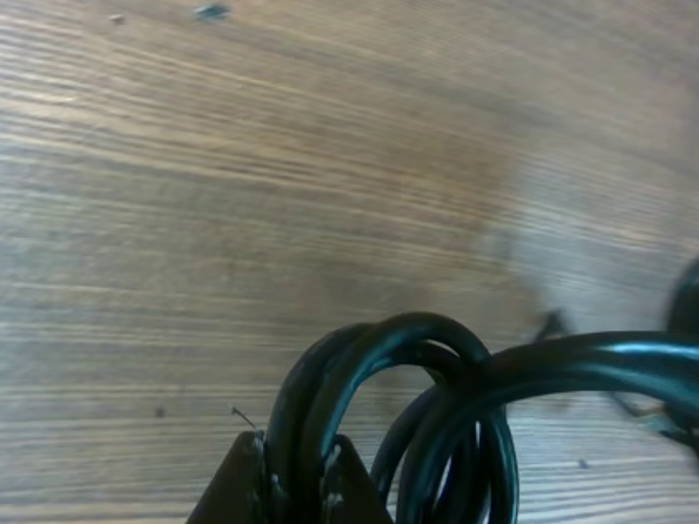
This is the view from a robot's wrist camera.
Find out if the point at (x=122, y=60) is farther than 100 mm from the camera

Yes

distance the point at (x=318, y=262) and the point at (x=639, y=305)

~203 mm

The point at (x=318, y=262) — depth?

~222 mm

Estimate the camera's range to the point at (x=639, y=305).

~321 mm

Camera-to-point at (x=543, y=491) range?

~287 mm

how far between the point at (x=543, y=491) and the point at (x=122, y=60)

~281 mm

